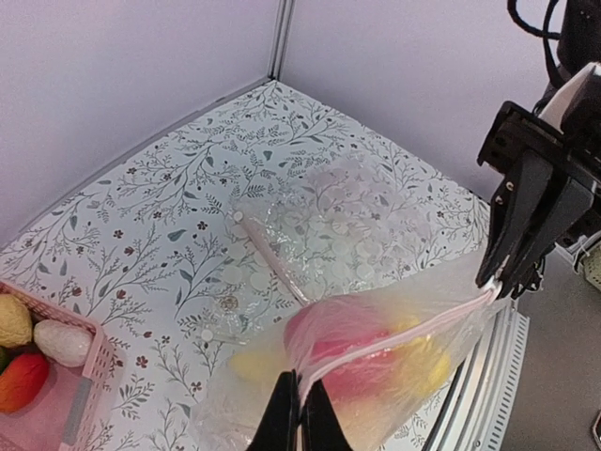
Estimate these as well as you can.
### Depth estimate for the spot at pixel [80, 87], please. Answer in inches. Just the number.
16

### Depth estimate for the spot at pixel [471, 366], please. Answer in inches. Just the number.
17

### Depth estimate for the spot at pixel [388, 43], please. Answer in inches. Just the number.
26

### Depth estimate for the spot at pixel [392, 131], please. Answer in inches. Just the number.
32

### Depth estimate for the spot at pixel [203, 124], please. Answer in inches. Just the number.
26

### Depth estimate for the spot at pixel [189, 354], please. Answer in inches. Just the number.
15

